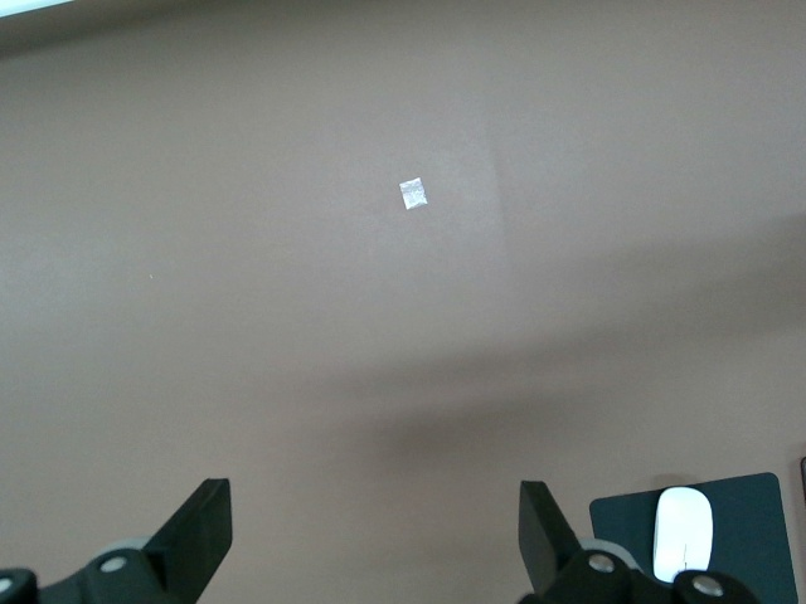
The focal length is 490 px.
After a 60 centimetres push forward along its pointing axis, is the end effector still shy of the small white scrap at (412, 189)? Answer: no
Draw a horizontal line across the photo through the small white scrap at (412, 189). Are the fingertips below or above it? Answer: In the photo, the fingertips are below the small white scrap at (412, 189).
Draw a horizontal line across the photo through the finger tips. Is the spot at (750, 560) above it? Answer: No.
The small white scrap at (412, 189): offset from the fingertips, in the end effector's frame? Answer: Go 16 millimetres right, 159 millimetres up and 387 millimetres forward.
